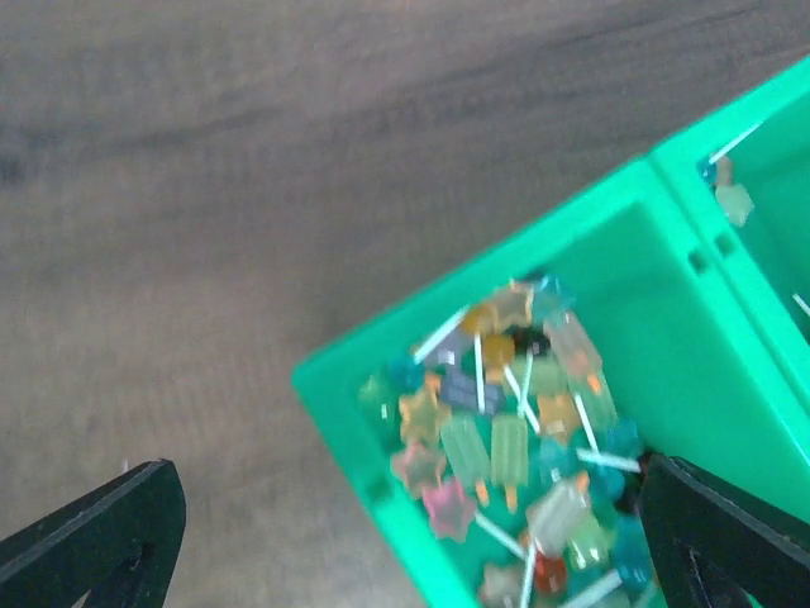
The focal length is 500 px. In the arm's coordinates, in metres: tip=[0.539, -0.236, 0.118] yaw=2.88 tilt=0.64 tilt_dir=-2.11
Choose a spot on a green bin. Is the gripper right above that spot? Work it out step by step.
Green bin: pixel (342, 405)
Where the gripper would land: (392, 471)
Offset right in the picture ≈ -0.012 m
Offset up in the picture ≈ 0.015 m
Picture right, in the arm's axes = (cos(yaw), sin(yaw)) = (cos(2.88), sin(2.88)) = (-0.966, 0.259)
Picture up, in the arm's axes = (-sin(yaw), cos(yaw)) = (-0.259, -0.966)
Move = offset right × picture right + offset up × picture up = -0.012 × (-0.966, 0.259) + 0.015 × (-0.259, -0.966) = (0.008, -0.018) m
Target = tip + move = (0.539, -0.236) + (0.008, -0.018) = (0.547, -0.254) m
Distance to move = √(0.008² + (-0.018)²) = 0.01970 m
Lined up (within 0.02 m)? 0.01970 < 0.02, so yes
